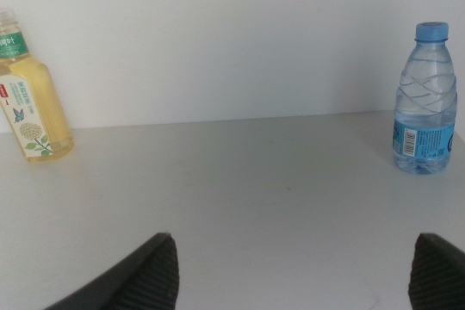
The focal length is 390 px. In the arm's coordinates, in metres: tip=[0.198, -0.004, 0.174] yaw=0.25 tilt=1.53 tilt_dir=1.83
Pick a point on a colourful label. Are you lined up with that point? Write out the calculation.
Colourful label: at (424, 143)
Going straight down, the gripper lands: below the picture
Offset right in the picture ≈ 0.144 m
Offset up in the picture ≈ 0.299 m
Picture right, in the arm's axes = (cos(yaw), sin(yaw)) = (cos(0.25), sin(0.25)) = (0.969, 0.247)
Picture up, in the arm's axes = (-sin(yaw), cos(yaw)) = (-0.247, 0.969)
Move = offset right · picture right + offset up · picture up = 0.144 · (0.969, 0.247) + 0.299 · (-0.247, 0.969) = (0.066, 0.325) m
Goal = tip + move = (0.198, -0.004) + (0.066, 0.325) = (0.264, 0.321) m
Length of the move = √(0.066² + 0.325²) = 0.332 m
Lined up (within 0.02 m)? 0.332 ≥ 0.02, so no
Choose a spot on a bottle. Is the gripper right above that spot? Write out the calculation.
Bottle: at (425, 108)
Going straight down, the gripper lands: below the picture
Offset right in the picture ≈ 0.145 m
Offset up in the picture ≈ 0.302 m
Picture right, in the arm's axes = (cos(yaw), sin(yaw)) = (cos(0.25), sin(0.25)) = (0.969, 0.247)
Picture up, in the arm's axes = (-sin(yaw), cos(yaw)) = (-0.247, 0.969)
Move = offset right · picture right + offset up · picture up = 0.145 · (0.969, 0.247) + 0.302 · (-0.247, 0.969) = (0.066, 0.328) m
Goal = tip + move = (0.198, -0.004) + (0.066, 0.328) = (0.264, 0.324) m
Length of the move = √(0.066² + 0.328²) = 0.335 m
Lined up (within 0.02 m)? 0.335 ≥ 0.02, so no
